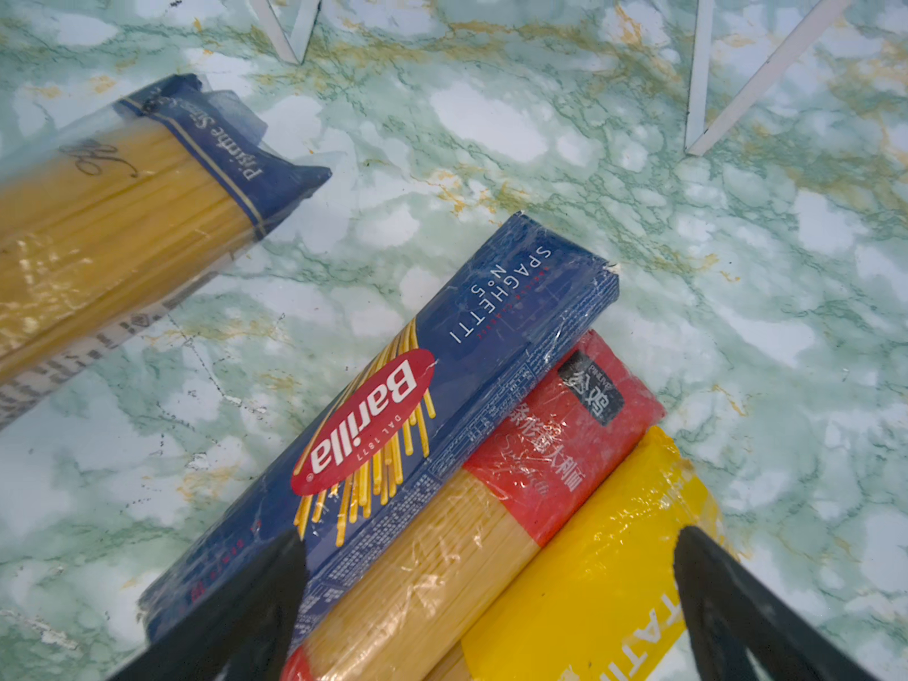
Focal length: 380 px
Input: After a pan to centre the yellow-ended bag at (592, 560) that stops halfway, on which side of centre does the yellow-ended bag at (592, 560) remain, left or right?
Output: right
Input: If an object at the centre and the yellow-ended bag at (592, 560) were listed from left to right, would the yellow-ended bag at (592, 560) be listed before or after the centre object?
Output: after
